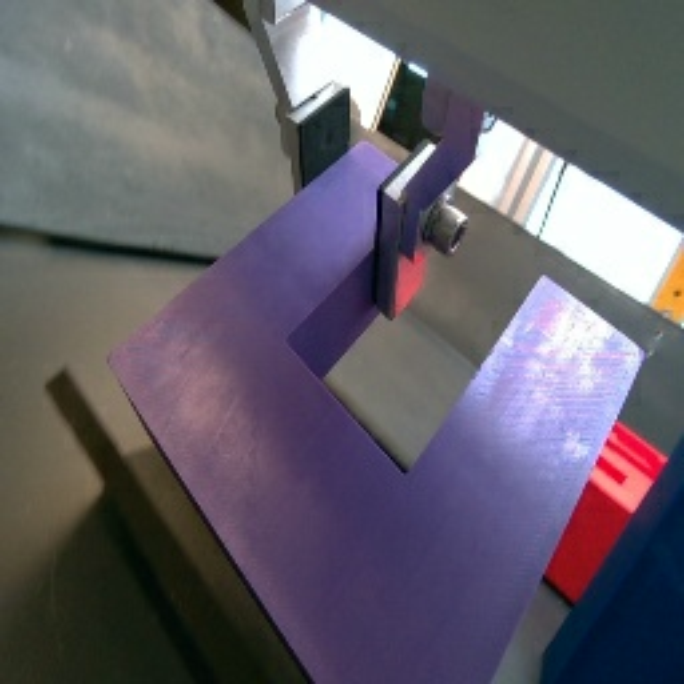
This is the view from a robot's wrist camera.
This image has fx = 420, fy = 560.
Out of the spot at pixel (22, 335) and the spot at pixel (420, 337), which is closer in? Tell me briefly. Closer: the spot at pixel (22, 335)
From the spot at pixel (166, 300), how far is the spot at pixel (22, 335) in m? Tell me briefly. Around 0.09 m, point to point.
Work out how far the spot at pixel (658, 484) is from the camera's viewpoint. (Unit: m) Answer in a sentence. I'd say 0.16 m.
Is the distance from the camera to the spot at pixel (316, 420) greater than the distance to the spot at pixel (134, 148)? No
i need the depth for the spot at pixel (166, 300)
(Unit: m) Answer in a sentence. Its depth is about 0.26 m.
